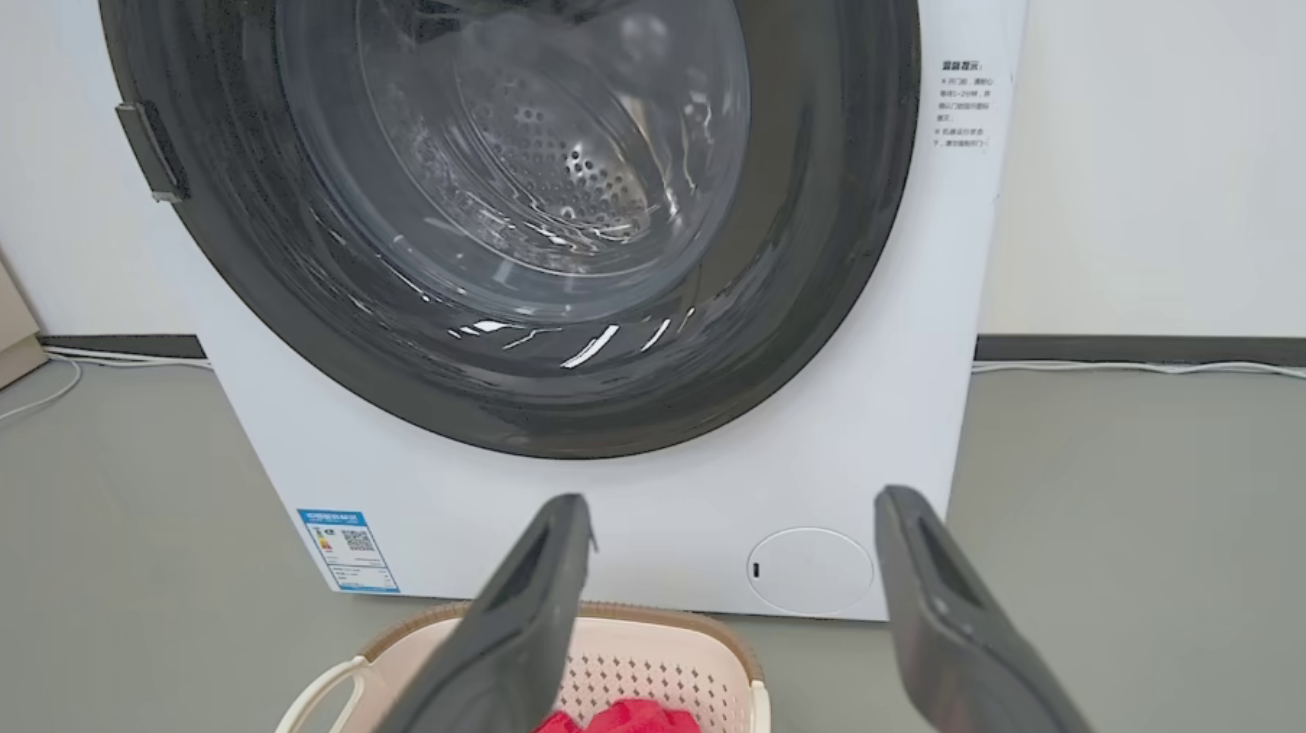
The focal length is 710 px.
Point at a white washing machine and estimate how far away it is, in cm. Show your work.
Position in the image: (564, 117)
Endpoints: (156, 244), (988, 244)
Size in the image = 988 - 156 = 832 px
Real size ≈ 62.8 cm
Distance = focal length · real size / size in the image = 710 · 62.8 / 832 = 53.6 cm
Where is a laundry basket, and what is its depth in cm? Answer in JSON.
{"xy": [667, 655], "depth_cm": 56.1}
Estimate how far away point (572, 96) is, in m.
0.516
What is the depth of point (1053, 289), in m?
1.139
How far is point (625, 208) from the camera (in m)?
0.538
